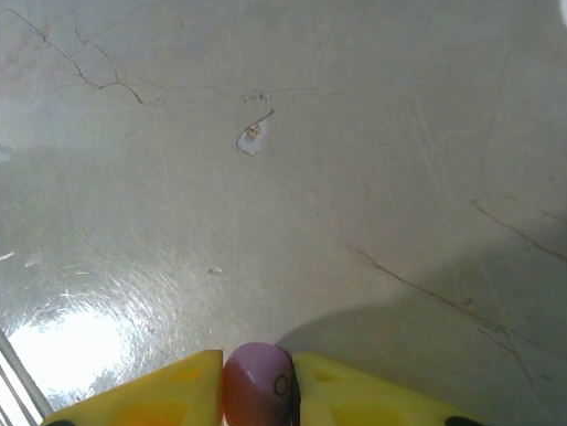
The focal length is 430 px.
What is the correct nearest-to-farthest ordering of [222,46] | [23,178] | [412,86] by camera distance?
1. [412,86]
2. [222,46]
3. [23,178]

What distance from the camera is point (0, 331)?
0.678ft

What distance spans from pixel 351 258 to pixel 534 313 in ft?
0.10

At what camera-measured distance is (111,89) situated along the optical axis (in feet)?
0.38

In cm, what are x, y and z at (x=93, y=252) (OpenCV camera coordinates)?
(-6.2, 1.3, 13.8)

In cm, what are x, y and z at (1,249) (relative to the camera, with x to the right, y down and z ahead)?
(-12.7, 1.7, 18.5)

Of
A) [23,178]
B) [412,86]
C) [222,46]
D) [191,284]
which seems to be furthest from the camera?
[23,178]

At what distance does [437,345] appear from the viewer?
76 millimetres

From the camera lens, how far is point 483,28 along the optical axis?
0.207 feet

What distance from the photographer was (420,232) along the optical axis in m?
0.07

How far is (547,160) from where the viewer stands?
6.2 centimetres

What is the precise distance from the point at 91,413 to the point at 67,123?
98mm

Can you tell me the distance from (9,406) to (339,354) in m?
0.22

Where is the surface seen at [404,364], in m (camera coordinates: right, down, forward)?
(0.022, 0.028, 0.081)

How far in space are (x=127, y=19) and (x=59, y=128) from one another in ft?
0.16

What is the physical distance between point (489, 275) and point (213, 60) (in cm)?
6.8

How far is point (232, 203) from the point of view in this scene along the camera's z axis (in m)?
0.10

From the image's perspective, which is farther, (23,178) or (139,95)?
(23,178)

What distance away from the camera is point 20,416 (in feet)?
0.70

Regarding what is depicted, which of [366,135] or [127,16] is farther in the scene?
[127,16]

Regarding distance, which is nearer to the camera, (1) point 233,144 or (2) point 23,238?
(1) point 233,144

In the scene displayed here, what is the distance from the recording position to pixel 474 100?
6.5 centimetres
